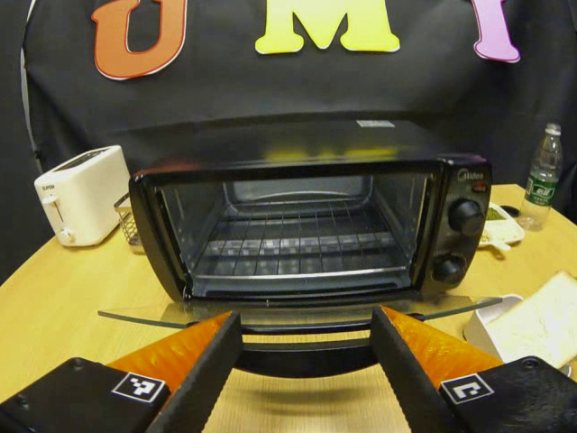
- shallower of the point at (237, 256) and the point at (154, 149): the point at (237, 256)
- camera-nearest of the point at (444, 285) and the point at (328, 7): the point at (444, 285)
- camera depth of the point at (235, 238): 0.40 meters
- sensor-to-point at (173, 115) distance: 0.61 meters
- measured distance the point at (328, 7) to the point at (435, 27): 0.27 meters
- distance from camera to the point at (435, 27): 0.49 meters
